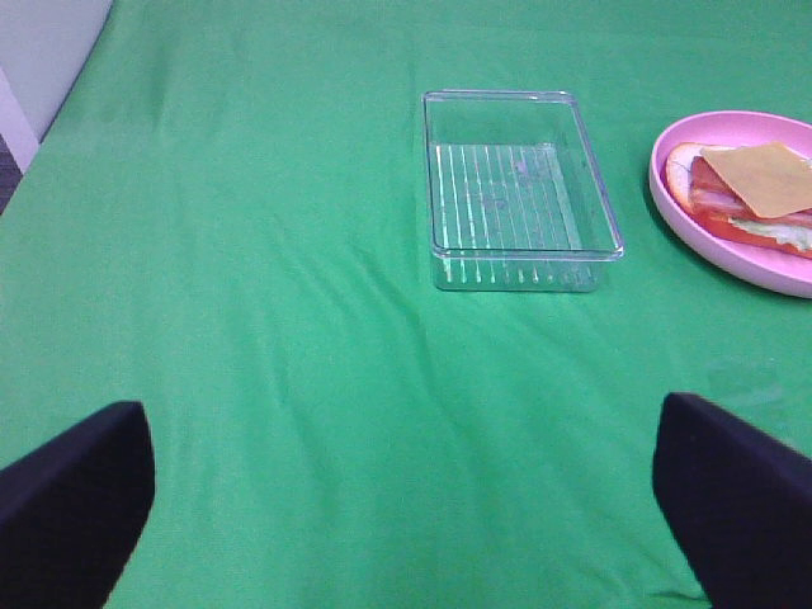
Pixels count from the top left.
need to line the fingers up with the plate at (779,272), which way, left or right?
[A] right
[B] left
[A] right
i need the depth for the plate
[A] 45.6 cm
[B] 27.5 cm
[A] 45.6 cm
